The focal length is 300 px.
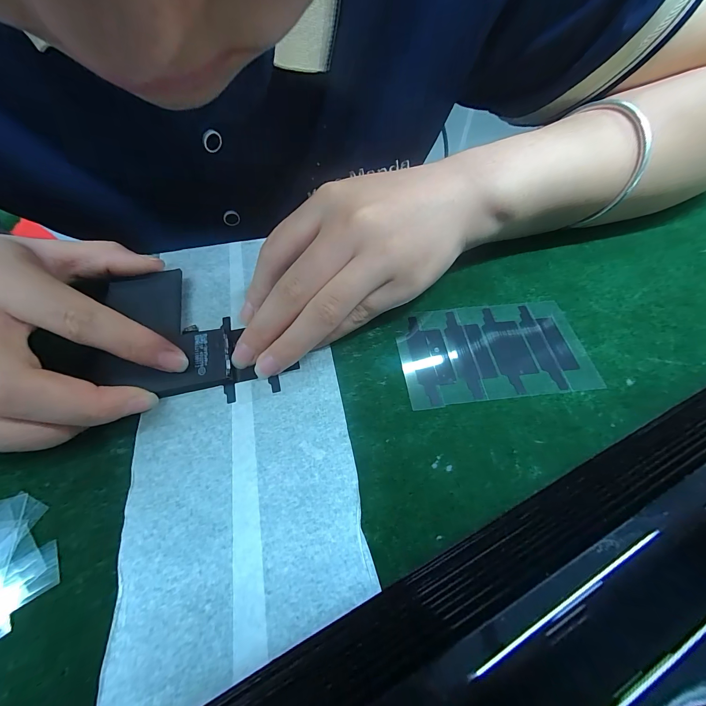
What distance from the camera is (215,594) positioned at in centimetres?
10.5

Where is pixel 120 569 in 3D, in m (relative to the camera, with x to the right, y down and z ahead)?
(-0.083, 0.078, 0.109)

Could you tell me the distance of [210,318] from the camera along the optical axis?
0.555 ft

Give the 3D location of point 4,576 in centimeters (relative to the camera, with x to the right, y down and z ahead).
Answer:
(-12.3, 7.9, 10.7)

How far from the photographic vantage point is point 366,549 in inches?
4.38

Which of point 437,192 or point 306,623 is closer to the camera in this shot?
point 306,623

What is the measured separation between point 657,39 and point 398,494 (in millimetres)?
260

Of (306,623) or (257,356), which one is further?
(257,356)

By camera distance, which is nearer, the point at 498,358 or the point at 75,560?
the point at 75,560

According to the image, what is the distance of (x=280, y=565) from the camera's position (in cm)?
11.0

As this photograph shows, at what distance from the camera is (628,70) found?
16.8 centimetres

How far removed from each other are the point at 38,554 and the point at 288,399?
104 mm

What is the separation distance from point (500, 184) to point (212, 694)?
23.2cm

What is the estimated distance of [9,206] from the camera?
19.3 cm

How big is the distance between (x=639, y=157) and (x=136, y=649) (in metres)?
0.307

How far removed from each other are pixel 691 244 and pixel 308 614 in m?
0.295

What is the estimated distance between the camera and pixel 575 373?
150 millimetres

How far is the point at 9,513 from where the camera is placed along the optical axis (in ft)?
0.387

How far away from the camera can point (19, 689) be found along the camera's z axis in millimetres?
93

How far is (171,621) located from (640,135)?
0.985 feet

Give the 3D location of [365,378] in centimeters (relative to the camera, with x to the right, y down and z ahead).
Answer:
(0.6, 1.3, 15.0)
